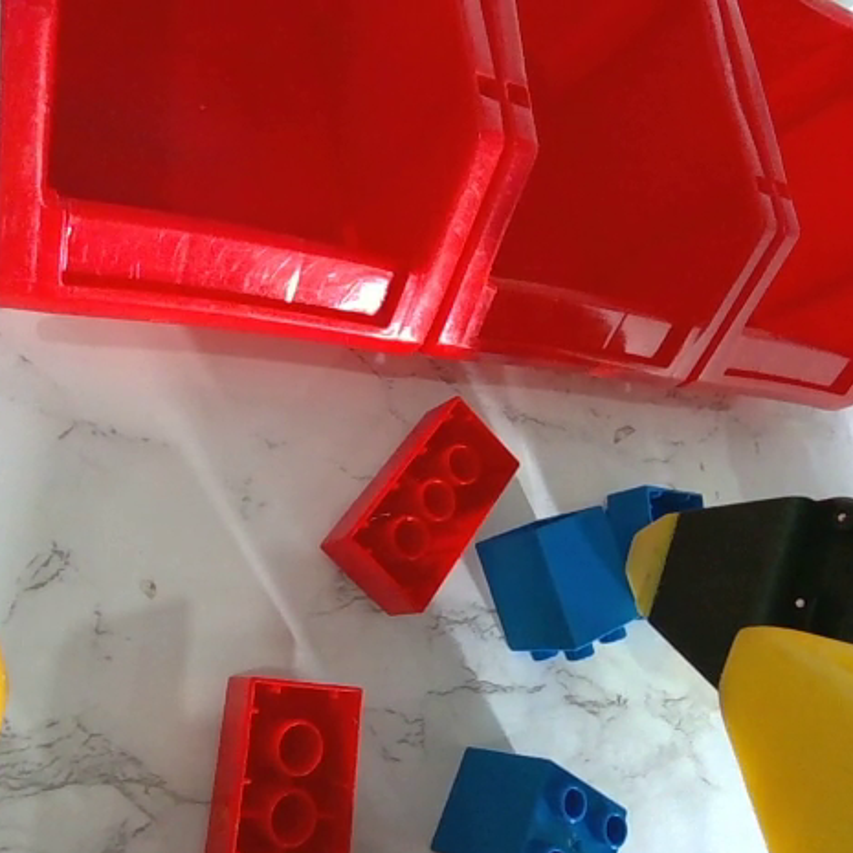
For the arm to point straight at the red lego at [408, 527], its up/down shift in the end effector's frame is 56 mm down.
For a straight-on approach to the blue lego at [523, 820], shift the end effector 43 mm right and 109 mm down.
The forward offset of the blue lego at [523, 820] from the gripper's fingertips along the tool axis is 47 mm.
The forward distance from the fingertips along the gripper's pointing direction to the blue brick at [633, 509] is 129 mm.
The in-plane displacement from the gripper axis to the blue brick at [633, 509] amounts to 89 mm right and 66 mm down.
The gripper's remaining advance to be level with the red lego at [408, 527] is 105 mm.
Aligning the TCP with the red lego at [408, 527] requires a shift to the right.
